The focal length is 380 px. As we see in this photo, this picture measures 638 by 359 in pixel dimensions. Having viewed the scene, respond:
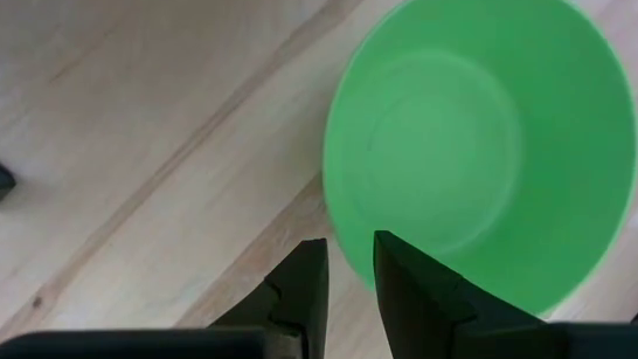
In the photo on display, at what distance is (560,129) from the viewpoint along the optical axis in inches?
6.64

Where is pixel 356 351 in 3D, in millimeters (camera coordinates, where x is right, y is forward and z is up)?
(18, 180, -81)

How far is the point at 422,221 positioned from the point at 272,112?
87mm

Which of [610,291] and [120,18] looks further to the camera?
[610,291]

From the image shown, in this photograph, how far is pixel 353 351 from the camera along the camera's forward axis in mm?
179

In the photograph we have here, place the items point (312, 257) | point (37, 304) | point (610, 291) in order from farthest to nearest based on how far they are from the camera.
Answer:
1. point (610, 291)
2. point (37, 304)
3. point (312, 257)

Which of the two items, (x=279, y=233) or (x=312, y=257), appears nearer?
(x=312, y=257)

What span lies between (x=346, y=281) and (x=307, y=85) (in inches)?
3.55

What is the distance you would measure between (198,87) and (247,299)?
0.11 m

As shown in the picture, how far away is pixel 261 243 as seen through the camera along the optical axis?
6.41 inches

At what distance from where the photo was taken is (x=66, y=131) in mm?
141

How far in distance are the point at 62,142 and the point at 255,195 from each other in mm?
76

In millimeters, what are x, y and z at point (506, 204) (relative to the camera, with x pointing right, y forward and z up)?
(92, 186, -12)

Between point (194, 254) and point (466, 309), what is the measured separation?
12.1 cm

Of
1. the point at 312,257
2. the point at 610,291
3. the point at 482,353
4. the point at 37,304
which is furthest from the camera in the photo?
the point at 610,291

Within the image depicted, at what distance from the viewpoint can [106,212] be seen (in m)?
0.15

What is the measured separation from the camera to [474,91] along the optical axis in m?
0.18

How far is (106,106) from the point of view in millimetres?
144

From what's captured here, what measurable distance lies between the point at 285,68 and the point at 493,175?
0.372 ft

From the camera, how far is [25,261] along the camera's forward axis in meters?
0.14

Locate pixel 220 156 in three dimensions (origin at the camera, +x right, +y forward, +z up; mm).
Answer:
(-41, 156, 10)

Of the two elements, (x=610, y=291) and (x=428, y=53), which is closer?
(x=428, y=53)

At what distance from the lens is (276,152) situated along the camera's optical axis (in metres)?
0.16
